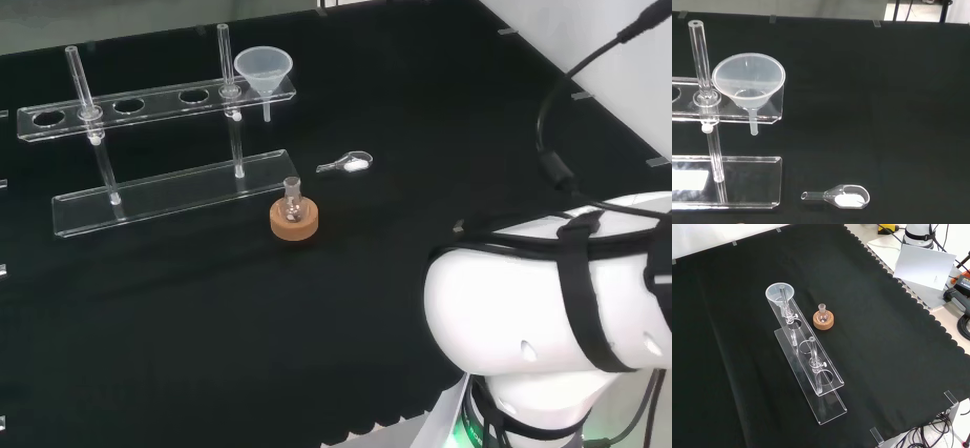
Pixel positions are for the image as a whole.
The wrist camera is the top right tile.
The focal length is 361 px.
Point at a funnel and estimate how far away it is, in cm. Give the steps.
Location: (748, 81)
Edge pixels: (734, 101), (781, 64)
Size in the image = sqrt((781 - 734)**2 + (101 - 64)**2) = 60 px
Real size ~ 7.7 cm
Depth = focal length * real size / size in the image = 361 * 7.7 / 60 = 46.3 cm
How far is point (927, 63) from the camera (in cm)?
89.8
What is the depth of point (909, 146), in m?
0.68
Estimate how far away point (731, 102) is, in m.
0.47
